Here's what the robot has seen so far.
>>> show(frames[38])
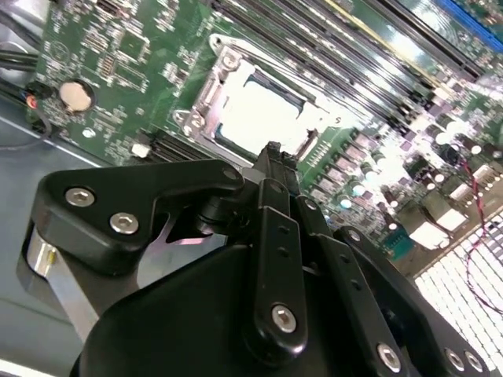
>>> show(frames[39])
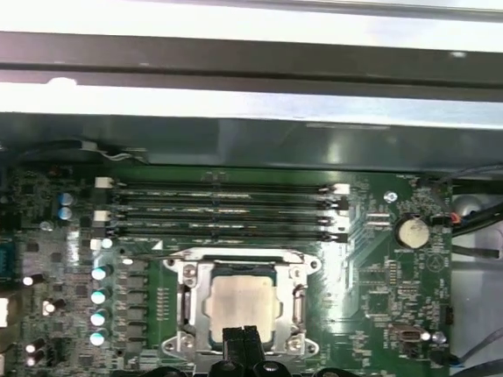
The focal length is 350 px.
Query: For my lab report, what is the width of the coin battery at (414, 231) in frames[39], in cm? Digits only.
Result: 2.3
